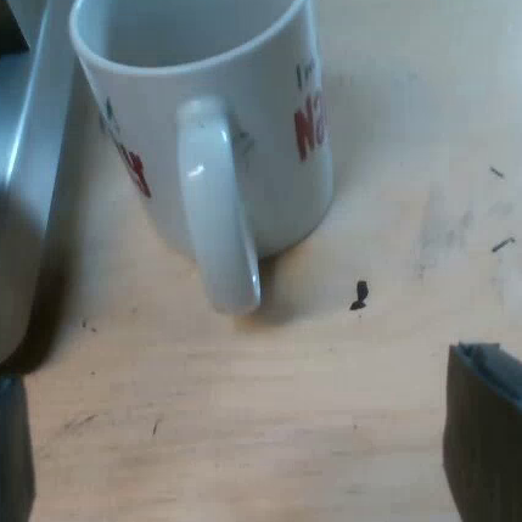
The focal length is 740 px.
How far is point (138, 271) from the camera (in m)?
0.299
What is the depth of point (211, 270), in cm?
22.7
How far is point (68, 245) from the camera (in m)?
0.316
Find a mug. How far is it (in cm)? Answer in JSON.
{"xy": [192, 32], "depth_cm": 29.1}
